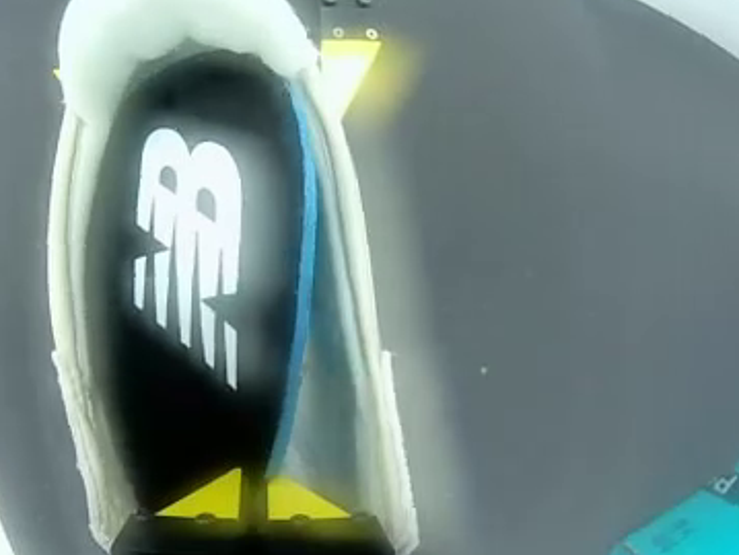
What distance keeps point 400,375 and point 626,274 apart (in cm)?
15.2

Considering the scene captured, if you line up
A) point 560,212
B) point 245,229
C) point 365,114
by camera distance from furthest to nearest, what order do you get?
point 560,212, point 365,114, point 245,229

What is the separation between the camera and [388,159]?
185 mm

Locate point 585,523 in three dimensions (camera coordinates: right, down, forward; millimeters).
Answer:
(157, 154, 233)

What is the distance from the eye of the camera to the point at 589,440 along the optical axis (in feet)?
0.74

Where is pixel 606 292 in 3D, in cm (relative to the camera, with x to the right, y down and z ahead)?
(13.6, 0.5, 22.0)

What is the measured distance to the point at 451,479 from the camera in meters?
0.20

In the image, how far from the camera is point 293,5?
0.565 ft

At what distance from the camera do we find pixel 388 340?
18.8cm

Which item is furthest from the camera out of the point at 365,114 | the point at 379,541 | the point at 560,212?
the point at 560,212

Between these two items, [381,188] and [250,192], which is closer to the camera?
[250,192]

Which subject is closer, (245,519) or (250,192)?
(245,519)

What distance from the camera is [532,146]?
204 mm

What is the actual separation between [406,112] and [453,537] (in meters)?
0.22

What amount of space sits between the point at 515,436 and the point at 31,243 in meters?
0.25

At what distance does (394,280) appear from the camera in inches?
7.39

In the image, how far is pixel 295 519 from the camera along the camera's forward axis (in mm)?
84

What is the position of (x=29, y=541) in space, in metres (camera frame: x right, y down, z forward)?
(-0.173, 0.143, 0.146)

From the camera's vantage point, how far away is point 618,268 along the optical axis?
0.22m

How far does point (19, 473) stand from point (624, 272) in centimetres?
34.5

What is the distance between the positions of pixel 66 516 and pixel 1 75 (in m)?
0.23

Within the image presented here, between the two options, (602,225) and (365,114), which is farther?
(602,225)

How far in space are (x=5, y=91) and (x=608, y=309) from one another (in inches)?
13.07
